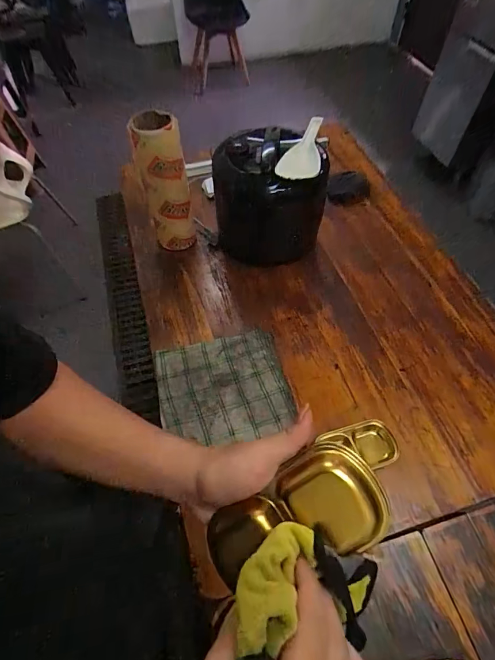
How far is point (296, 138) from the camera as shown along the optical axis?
81.9 cm

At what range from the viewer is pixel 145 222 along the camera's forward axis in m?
0.94

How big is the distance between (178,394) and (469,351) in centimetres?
66.2

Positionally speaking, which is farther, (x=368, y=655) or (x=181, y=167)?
(x=181, y=167)

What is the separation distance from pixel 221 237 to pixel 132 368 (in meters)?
0.46

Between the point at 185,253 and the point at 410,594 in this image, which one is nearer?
the point at 410,594

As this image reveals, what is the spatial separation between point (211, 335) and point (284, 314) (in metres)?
0.18

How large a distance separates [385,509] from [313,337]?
601 mm

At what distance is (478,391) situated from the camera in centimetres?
78.6

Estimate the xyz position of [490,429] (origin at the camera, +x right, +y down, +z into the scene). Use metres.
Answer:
(0.492, 0.202, 0.738)

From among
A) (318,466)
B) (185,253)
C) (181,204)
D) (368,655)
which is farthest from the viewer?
(185,253)

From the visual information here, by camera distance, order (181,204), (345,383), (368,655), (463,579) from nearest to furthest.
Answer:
(368,655) → (463,579) → (345,383) → (181,204)

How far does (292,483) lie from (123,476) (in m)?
0.14

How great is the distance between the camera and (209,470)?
0.946 ft

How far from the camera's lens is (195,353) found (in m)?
0.82

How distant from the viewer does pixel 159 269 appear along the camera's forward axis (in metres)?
1.03

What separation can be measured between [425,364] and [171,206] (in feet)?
2.32

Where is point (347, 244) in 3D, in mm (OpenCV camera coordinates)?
(319, -271, 1158)

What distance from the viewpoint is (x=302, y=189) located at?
0.78m

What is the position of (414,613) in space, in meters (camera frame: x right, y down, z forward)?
(0.258, 0.437, 0.562)

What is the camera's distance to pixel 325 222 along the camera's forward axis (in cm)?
116.5

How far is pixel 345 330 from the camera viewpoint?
0.87 meters

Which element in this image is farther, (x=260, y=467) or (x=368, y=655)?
(x=368, y=655)
